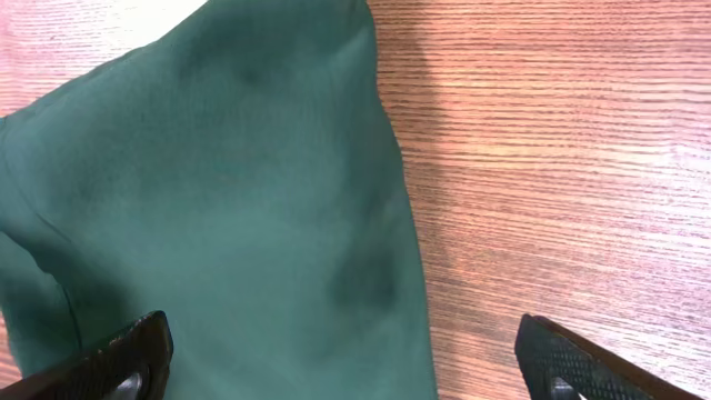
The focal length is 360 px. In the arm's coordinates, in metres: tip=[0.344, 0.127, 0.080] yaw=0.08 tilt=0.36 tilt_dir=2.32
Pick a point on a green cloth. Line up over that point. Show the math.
Green cloth: pixel (206, 205)
Where the gripper would land: (393, 243)
Error right in the picture ≈ -0.106 m
Error up in the picture ≈ 0.015 m
Picture right, in the arm's axes = (cos(yaw), sin(yaw)) = (cos(0.08), sin(0.08)) = (0.997, 0.080)
Picture up, in the arm's axes = (-sin(yaw), cos(yaw)) = (-0.080, 0.997)
Move = error right · picture right + error up · picture up = -0.106 · (0.997, 0.080) + 0.015 · (-0.080, 0.997) = (-0.107, 0.006) m
Target = tip + move = (0.344, 0.127) + (-0.107, 0.006) = (0.237, 0.133) m
Length of the move = √((-0.107)² + 0.006²) = 0.107 m
Already lined up (within 0.02 m)? 0.107 ≥ 0.02, so no
